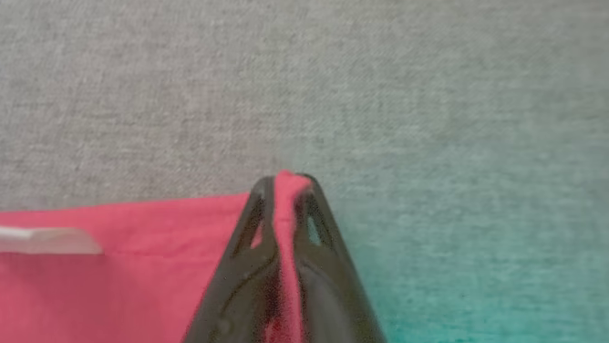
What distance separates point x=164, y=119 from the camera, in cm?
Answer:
12.1 cm
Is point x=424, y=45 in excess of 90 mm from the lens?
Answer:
yes
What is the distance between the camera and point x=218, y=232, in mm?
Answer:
106 mm
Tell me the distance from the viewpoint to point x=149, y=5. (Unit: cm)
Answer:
14.0 cm
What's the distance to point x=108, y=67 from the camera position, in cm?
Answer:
13.1 cm
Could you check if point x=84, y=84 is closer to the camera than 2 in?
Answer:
no
